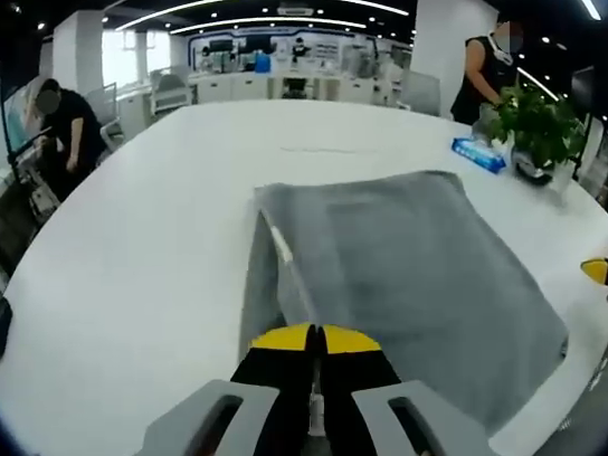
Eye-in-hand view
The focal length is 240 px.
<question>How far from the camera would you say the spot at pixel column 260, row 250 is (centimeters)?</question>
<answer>24.1 cm.</answer>
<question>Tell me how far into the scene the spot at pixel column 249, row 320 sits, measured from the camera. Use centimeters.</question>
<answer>18.2 cm.</answer>
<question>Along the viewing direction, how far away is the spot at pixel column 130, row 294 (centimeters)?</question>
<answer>18.4 cm.</answer>
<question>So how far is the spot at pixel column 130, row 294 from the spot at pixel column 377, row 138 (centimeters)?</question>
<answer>59.9 cm.</answer>
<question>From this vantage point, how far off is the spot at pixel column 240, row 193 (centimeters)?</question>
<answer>32.4 cm.</answer>
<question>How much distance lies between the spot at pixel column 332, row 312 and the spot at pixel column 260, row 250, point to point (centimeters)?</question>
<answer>9.8 cm.</answer>
